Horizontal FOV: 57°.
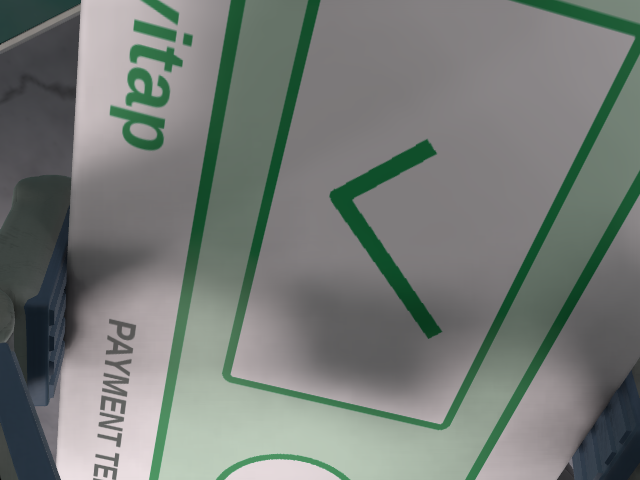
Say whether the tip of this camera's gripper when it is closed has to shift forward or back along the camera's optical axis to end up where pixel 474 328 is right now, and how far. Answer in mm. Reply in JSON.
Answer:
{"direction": "back", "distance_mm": 28}

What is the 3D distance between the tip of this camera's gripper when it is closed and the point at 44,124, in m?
1.080

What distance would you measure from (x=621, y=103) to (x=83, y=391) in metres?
0.101

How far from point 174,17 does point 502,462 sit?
97 mm

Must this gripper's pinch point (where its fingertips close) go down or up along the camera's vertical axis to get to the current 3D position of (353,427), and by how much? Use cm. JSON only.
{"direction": "down", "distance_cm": 2.4}

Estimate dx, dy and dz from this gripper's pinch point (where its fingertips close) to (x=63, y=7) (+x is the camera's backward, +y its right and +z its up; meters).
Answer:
(-0.110, -0.107, 0.105)

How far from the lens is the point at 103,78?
81 mm

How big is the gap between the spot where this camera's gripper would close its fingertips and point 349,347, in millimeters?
26

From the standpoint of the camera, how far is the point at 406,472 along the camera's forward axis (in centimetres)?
11.6

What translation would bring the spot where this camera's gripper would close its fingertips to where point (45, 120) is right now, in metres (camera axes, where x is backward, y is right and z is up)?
(-0.928, -0.496, 0.225)

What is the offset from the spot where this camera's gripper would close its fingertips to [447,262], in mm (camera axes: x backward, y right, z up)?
(34, 16, 8)

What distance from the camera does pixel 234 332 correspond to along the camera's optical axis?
101 mm

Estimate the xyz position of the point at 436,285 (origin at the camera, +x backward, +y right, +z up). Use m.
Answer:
(-0.095, 0.019, -0.007)

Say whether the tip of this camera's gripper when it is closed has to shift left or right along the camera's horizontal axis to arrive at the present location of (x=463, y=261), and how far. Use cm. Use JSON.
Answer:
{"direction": "right", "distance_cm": 1.8}

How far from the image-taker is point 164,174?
0.288 ft

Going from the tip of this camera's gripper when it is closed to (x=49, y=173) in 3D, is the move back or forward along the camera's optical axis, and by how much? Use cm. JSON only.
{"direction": "forward", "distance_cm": 97.9}

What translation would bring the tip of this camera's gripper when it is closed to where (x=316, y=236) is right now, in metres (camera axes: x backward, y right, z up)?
(0.035, -0.005, 0.012)

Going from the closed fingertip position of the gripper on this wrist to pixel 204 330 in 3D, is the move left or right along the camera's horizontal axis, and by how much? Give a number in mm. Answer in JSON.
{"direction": "left", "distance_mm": 24}

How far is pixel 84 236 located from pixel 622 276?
8.5cm

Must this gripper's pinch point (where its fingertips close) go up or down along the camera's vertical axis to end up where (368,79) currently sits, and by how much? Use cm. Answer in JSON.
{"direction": "up", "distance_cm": 3.3}
